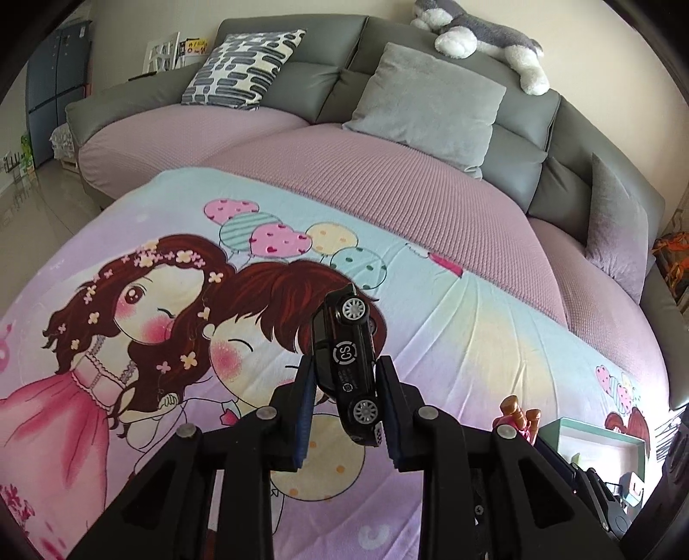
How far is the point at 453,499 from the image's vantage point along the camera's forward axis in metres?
0.044

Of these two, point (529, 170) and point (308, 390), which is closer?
point (308, 390)

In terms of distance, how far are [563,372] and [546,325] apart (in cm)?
7.7

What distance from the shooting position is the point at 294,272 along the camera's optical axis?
23.8cm

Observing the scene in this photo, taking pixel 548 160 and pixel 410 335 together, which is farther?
pixel 548 160

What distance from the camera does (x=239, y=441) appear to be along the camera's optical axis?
2.53 inches

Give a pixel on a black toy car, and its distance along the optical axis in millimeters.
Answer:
(349, 366), 106 millimeters

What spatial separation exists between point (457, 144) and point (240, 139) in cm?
55.5

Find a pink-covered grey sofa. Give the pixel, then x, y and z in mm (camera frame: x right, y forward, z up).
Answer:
(388, 181), at (80, 436, 205)

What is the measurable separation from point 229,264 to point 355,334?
0.543 ft

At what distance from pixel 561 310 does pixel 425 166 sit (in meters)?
0.425

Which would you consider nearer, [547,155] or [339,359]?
[339,359]

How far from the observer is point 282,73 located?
684mm

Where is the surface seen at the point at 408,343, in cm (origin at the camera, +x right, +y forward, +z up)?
(5.6, 21.9, -4.0)

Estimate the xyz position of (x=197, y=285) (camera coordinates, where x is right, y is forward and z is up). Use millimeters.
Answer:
(-126, 203, 10)

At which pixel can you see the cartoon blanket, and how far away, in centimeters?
(129,345), 15.6 centimeters

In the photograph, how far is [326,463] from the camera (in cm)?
15.1

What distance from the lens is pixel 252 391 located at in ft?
0.551

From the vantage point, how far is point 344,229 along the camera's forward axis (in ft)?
1.002

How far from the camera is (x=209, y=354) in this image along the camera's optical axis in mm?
174
